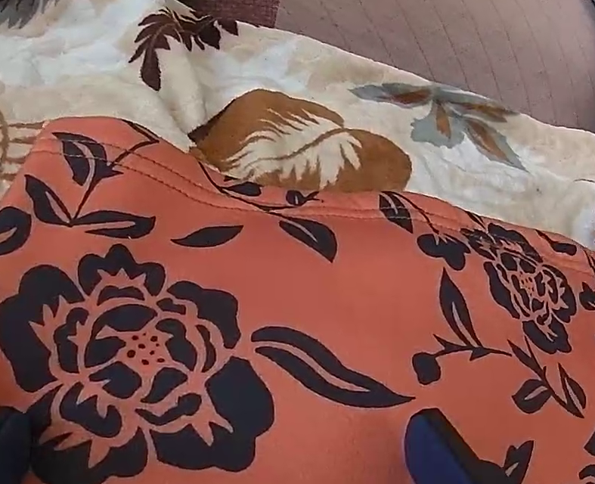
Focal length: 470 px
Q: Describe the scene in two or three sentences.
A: An orange fabric item with a dark floral print and a stitched edge fills the lower part of the view. Behind it lies a cream blanket with brown and grey-green leaf designs, and a pinkish-brown surface with stitched lines is at the top right. Dark gripper tips show at the bottom.
Q: Is the distance from the camera to point (270, 240) greater than the distance to point (152, 420)?
A: yes
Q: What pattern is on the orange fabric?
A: Dark flowers and leaves
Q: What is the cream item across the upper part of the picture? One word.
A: Blanket
Q: If you stretched a string from point (343, 414) straight to the orange floral garment at (292, 404), how long would it be?
A: approximately 1.5 cm
Q: Let me know the depth of the orange floral garment at (292, 404).
A: approximately 12.2 cm
